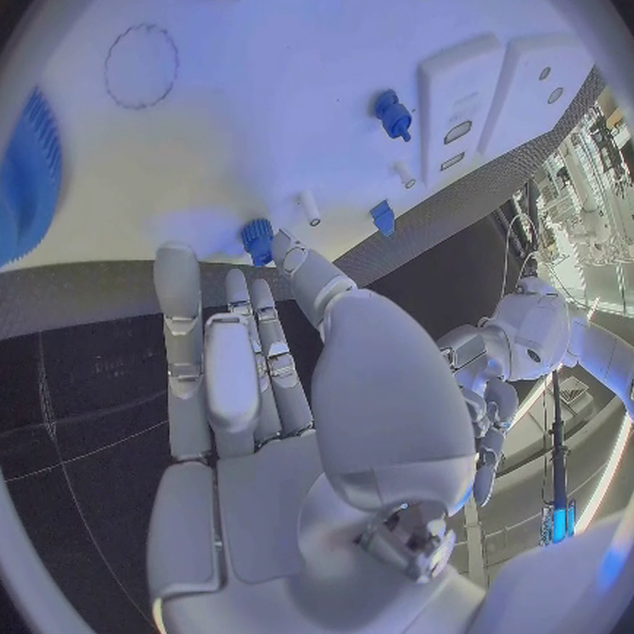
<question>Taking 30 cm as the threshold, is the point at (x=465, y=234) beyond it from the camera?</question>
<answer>Yes.</answer>
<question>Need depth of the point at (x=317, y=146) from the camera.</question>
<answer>8.9 cm.</answer>
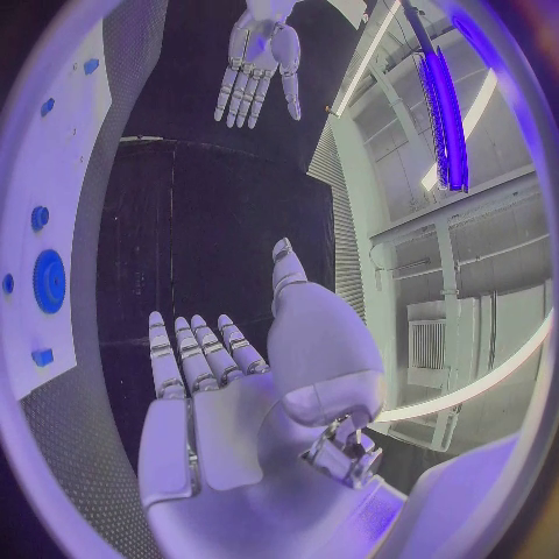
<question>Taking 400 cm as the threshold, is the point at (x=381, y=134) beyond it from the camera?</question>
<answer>No.</answer>
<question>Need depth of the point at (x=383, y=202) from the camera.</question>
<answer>214.8 cm.</answer>
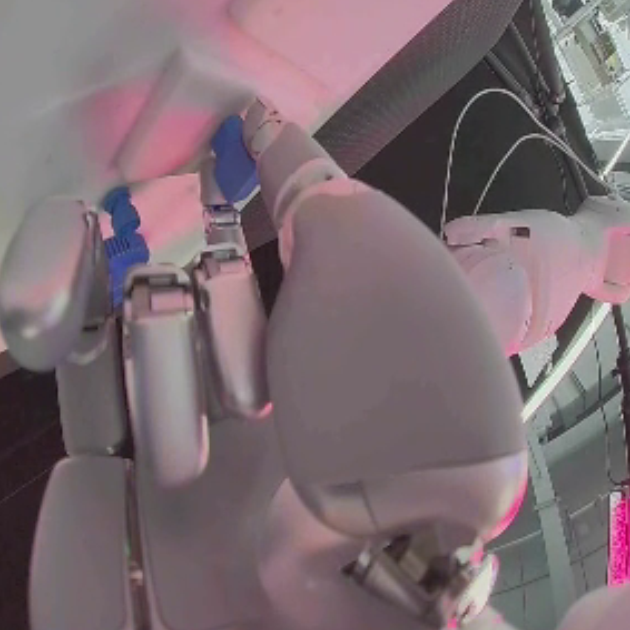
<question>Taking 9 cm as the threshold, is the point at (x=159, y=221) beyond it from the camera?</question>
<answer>Yes.</answer>
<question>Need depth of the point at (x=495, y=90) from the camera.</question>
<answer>49.8 cm.</answer>
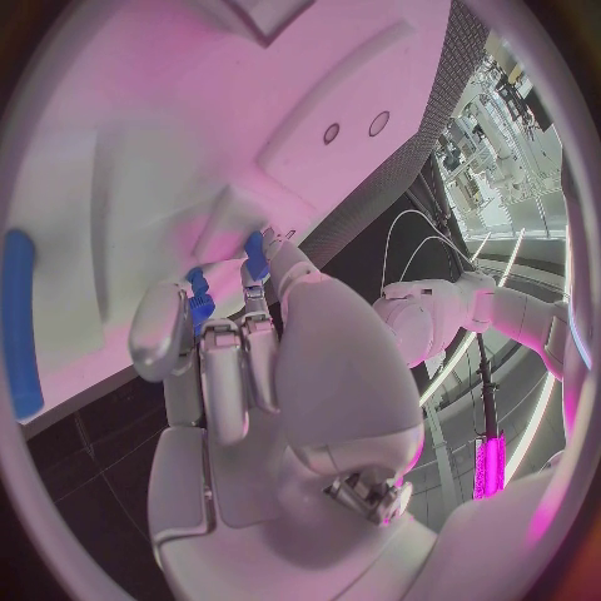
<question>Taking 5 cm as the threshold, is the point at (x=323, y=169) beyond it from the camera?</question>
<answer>Yes.</answer>
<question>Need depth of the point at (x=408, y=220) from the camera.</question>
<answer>56.1 cm.</answer>
